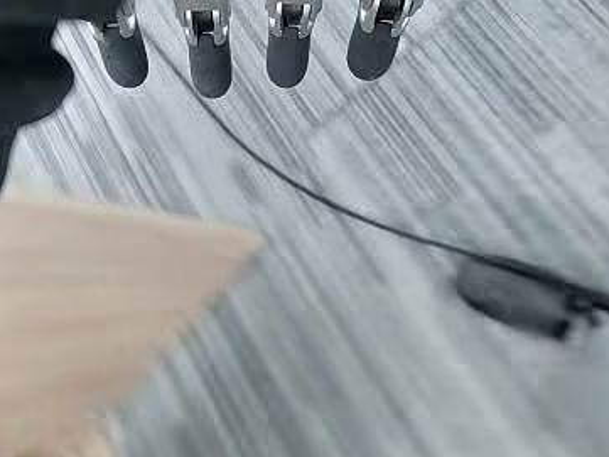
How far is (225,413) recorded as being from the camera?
720 millimetres

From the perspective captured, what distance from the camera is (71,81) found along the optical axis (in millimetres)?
76

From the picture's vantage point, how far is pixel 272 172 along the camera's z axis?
714 mm

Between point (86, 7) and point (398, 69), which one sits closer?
point (86, 7)

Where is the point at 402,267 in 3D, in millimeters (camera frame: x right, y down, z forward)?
(108, 44, 659)

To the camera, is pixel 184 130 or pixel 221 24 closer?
pixel 221 24

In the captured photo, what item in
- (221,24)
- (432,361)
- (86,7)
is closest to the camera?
(86,7)

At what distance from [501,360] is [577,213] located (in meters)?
0.169

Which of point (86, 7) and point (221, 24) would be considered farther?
point (221, 24)

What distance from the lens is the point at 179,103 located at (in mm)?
763

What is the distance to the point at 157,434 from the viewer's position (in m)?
0.751

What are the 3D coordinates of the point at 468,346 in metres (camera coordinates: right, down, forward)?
(0.169, 0.126, 0.636)

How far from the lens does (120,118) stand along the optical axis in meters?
0.795

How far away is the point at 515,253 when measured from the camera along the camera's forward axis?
2.056 feet

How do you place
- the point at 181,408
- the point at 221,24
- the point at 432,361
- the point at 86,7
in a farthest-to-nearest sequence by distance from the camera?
the point at 181,408 > the point at 432,361 > the point at 221,24 > the point at 86,7

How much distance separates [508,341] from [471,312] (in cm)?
4.3

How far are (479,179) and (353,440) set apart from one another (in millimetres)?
332

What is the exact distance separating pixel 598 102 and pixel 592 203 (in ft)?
0.339

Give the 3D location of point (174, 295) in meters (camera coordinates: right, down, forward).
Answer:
(-0.154, 0.082, 0.625)

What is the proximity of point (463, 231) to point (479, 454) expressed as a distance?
0.769ft

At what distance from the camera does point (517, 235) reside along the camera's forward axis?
62.8 cm

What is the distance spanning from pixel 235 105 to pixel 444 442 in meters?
0.479

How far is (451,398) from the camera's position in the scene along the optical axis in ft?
2.097
